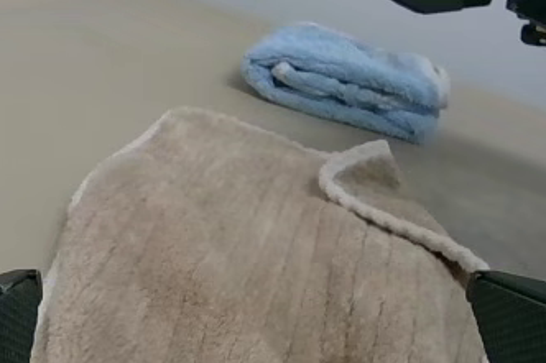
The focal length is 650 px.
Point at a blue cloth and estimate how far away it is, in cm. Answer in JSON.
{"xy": [310, 68], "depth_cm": 46.3}
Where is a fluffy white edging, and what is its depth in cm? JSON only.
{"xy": [379, 153], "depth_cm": 36.1}
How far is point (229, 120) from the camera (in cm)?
41.4
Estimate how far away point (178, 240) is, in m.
0.260
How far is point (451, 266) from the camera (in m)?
0.296
